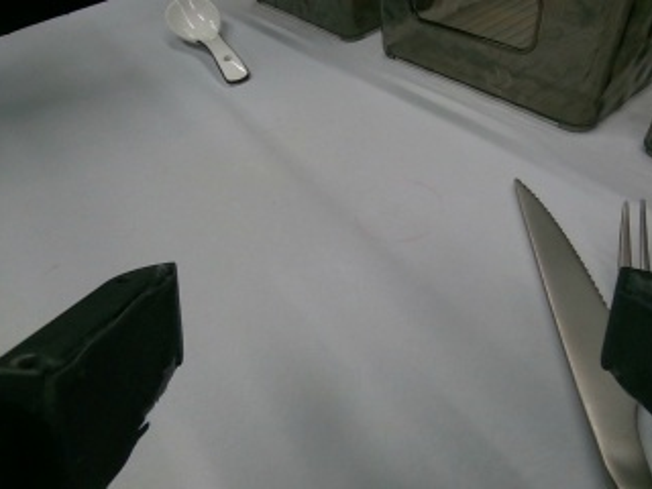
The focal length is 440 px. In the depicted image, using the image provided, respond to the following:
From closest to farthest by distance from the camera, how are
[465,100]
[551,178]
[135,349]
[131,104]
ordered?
1. [135,349]
2. [551,178]
3. [465,100]
4. [131,104]

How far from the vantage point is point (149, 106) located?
0.313m

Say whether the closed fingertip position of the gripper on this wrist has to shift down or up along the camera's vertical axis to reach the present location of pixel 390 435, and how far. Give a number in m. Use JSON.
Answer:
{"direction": "down", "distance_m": 0.053}

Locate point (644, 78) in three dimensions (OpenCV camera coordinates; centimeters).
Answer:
(16.0, -8.3, 21.3)

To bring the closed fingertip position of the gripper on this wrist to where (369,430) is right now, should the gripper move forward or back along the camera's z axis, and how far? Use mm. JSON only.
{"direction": "forward", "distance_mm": 31}

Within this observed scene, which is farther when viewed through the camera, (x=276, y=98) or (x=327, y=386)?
(x=276, y=98)

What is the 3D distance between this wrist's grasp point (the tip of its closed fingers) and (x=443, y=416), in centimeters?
6.0

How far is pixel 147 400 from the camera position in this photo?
7.7cm

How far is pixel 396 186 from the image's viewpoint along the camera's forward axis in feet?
0.696

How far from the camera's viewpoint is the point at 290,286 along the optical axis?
0.187 metres

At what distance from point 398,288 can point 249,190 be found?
0.330 ft

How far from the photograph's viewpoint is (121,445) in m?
0.070

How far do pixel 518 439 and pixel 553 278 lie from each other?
62 millimetres

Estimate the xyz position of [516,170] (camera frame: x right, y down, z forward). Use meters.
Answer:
(0.089, -0.035, 0.203)

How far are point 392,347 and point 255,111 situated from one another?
186mm

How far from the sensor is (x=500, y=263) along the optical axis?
17.2 centimetres

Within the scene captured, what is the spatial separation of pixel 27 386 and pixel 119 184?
0.739 feet

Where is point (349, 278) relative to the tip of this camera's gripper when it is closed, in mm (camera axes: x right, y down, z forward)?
(-4, 6, 71)

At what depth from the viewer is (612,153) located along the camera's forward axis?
0.197 m

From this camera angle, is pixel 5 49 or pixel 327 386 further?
pixel 5 49

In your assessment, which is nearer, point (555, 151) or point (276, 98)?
point (555, 151)

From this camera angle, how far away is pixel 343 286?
0.595 feet

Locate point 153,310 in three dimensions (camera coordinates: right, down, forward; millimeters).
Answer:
(-29, 11, 77)

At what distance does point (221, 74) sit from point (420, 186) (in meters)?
0.189

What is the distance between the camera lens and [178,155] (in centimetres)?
26.6

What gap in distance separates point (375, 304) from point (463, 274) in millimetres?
37

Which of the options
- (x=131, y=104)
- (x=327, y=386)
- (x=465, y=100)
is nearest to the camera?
(x=327, y=386)
